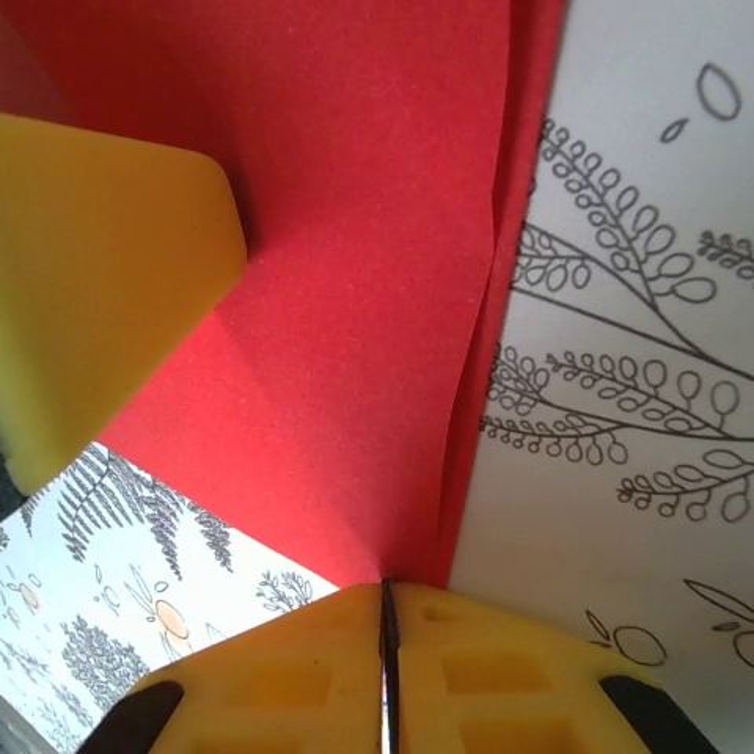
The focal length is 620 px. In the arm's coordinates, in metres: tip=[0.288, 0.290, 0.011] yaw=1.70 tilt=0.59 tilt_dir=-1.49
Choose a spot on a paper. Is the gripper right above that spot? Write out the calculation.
Paper: pixel (671, 503)
Where the gripper would land: (392, 606)
Error right in the image ≈ 0.036 m
Error up in the image ≈ 0.033 m
Image right, in the arm's axes = (cos(yaw), sin(yaw)) = (cos(1.70), sin(1.70)) = (-0.129, 0.992)
Image up, in the arm's axes = (-sin(yaw), cos(yaw)) = (-0.992, -0.129)
Move = error right × image right + error up × image up = 0.036 × (-0.129, 0.992) + 0.033 × (-0.992, -0.129) = (-0.037, 0.031) m
New position = tip + move = (0.288, 0.290) + (-0.037, 0.031) = (0.251, 0.321) m
Distance to move = √((-0.037)² + 0.031²) = 0.048 m
Lined up (within 0.02 m)? 0.048 ≥ 0.02, so no
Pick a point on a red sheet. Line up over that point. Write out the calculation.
Red sheet: pixel (354, 118)
Where the gripper would land: (392, 606)
Error right in the image ≈ -0.002 m
Error up in the image ≈ 0.070 m
Image right, in the arm's axes = (cos(yaw), sin(yaw)) = (cos(1.70), sin(1.70)) = (-0.129, 0.992)
Image up, in the arm's axes = (-sin(yaw), cos(yaw)) = (-0.992, -0.129)
Move = error right × image right + error up × image up = -0.002 × (-0.129, 0.992) + 0.070 × (-0.992, -0.129) = (-0.069, -0.011) m
New position = tip + move = (0.288, 0.290) + (-0.069, -0.011) = (0.219, 0.279) m
Distance to move = √((-0.069)² + (-0.011)²) = 0.070 m
Lined up before the move (within 0.02 m)? 0.070 ≥ 0.02, so no
